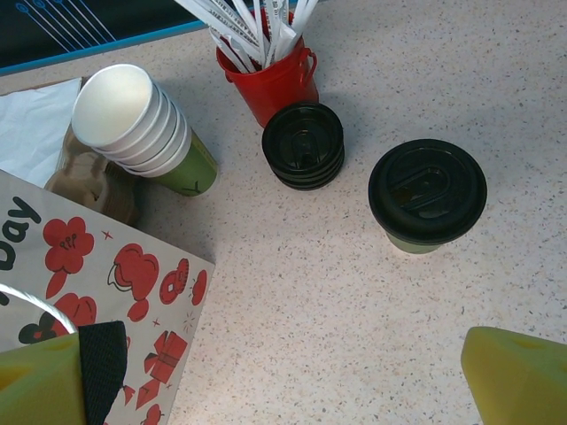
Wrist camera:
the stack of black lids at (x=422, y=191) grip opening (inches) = 3.4
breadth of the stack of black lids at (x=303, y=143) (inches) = 3.5
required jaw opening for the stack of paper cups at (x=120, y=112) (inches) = 3.4
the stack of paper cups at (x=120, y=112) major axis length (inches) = 6.7
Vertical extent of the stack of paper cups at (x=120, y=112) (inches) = 6.8
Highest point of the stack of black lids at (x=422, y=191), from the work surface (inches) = 4.9
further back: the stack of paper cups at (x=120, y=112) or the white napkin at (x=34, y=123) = white napkin
